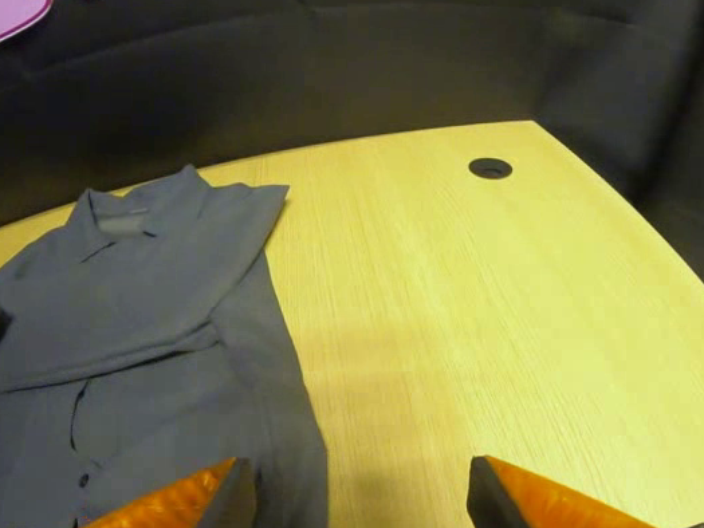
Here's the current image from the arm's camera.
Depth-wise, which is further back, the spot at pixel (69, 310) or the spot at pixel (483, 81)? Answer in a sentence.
Seen from the camera, of the spot at pixel (69, 310) and the spot at pixel (483, 81) the further one is the spot at pixel (483, 81).
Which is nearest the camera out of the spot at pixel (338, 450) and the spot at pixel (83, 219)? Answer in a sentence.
Comparing how far the spot at pixel (338, 450) and the spot at pixel (83, 219) are from the camera, the nearer is the spot at pixel (338, 450).
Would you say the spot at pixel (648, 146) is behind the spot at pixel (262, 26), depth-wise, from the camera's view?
Yep.
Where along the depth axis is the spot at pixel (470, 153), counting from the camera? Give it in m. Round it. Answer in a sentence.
From the viewpoint of this photo, the spot at pixel (470, 153) is 0.52 meters away.
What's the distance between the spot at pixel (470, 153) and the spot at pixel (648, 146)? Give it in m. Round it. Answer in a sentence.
The segment joining the spot at pixel (470, 153) and the spot at pixel (648, 146) has a length of 0.32 meters.
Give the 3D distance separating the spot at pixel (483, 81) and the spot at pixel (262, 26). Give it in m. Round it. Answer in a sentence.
As the crow flies, the spot at pixel (483, 81) to the spot at pixel (262, 26) is 0.30 meters.
